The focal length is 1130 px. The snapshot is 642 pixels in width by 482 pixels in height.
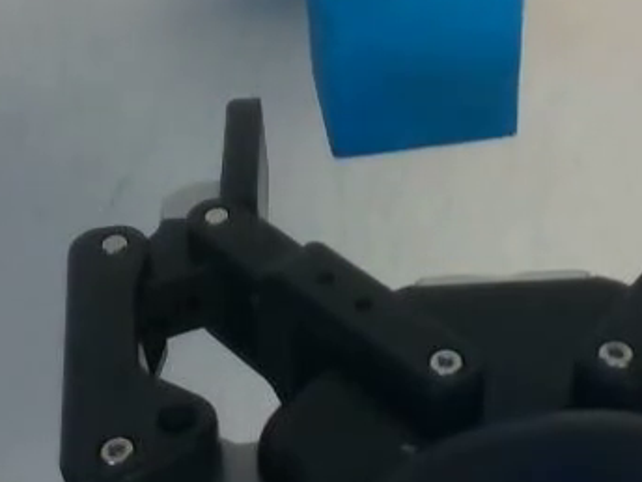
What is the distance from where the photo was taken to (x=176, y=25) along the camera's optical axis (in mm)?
380

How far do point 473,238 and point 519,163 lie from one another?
0.123ft

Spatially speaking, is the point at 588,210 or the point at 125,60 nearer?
the point at 125,60

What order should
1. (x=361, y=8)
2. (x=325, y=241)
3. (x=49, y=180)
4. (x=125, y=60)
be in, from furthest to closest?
(x=325, y=241)
(x=49, y=180)
(x=125, y=60)
(x=361, y=8)

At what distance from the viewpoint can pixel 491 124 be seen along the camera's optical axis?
280mm

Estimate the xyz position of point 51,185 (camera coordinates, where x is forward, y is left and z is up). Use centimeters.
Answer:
(41.1, 9.7, 2.0)

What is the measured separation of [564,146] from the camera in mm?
429

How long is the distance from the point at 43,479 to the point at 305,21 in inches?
9.68

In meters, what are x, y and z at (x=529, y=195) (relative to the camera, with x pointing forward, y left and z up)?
(0.440, -0.081, 0.018)

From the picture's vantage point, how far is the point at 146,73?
0.389 metres

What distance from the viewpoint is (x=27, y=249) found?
427 mm

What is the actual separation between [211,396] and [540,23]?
20.8 cm

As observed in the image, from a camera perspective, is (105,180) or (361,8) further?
(105,180)

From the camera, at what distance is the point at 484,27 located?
0.261 metres

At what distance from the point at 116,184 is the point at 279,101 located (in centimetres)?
6.7

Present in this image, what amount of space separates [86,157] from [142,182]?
0.072 feet

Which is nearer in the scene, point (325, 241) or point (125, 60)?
point (125, 60)

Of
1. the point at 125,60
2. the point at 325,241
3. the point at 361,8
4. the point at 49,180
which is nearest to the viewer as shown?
the point at 361,8

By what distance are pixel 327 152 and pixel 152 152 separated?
0.208ft

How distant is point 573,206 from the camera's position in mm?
447

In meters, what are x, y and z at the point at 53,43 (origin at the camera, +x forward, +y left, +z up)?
(0.379, 0.088, 0.065)

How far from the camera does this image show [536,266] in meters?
0.461

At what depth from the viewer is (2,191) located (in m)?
0.411
